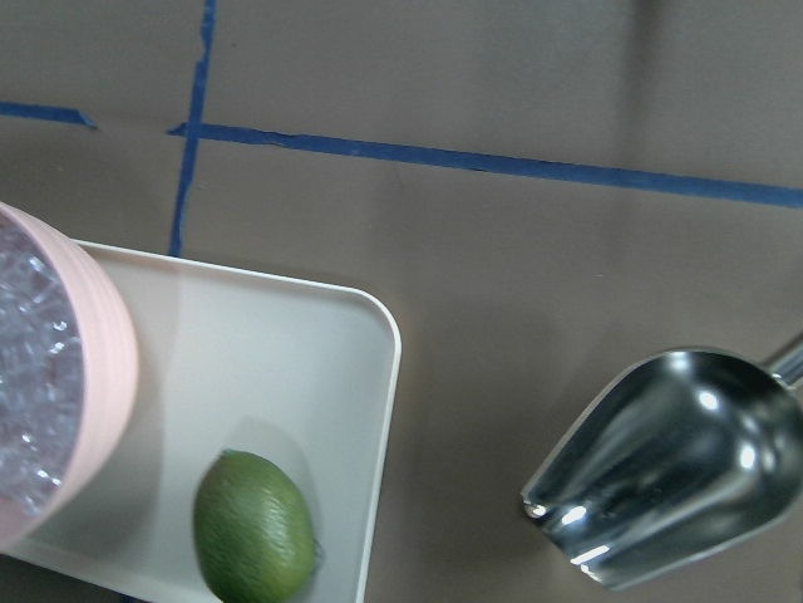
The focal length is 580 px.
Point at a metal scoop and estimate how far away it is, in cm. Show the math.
Pixel: (679, 464)
Endpoints: (638, 361), (712, 551)
Size in pixels = sqrt((712 - 638)^2 + (551 - 361)^2) = 204 px
Actual size: about 10.6 cm
Distance from the camera = focal length * actual size / size in pixels = 580 * 10.6 / 204 = 30.1 cm
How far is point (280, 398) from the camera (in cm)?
37.0
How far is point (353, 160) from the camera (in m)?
0.364
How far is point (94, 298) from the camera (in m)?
0.310
